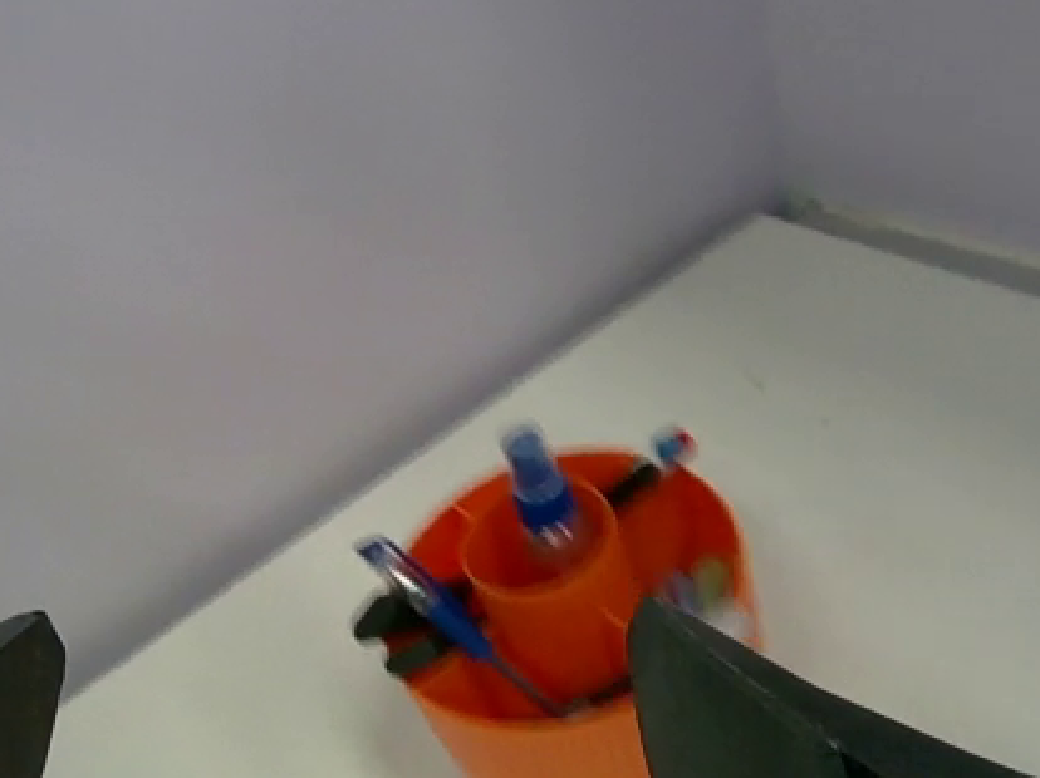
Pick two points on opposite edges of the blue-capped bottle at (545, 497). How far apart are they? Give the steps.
Actual span ≈ 5.7 cm
Edges: (522, 428), (569, 568)
Span in pixels = √((569 - 522)² + (568 - 428)²) = 148 px
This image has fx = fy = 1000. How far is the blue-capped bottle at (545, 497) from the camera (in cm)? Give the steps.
Distance from the camera = focal length · actual span / span in pixels = 1000 · 5.7 / 148 = 38.5 cm
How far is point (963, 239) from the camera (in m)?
0.607
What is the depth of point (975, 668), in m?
0.400
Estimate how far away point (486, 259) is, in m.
0.646
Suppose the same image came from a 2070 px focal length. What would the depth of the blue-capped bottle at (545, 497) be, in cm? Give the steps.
Distance from the camera = focal length · actual span / span in pixels = 2070 · 5.7 / 148 = 79.7 cm
